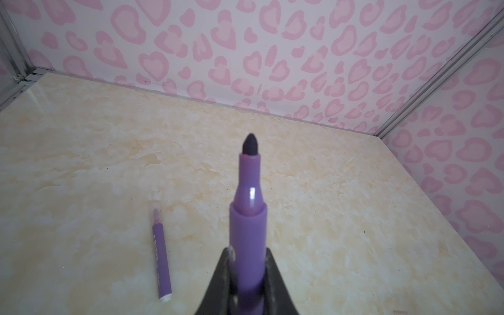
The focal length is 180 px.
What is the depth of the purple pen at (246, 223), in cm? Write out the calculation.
Real size ≈ 1.4 cm
Edge pixels: (229, 223), (266, 224)
Size in pixels = √((266 - 229)² + (224 - 223)²) = 37 px
Depth = focal length · real size / size in pixels = 180 · 1.4 / 37 = 6.8 cm
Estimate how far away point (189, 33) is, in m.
0.438
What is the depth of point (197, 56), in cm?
47.7
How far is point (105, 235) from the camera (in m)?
0.259
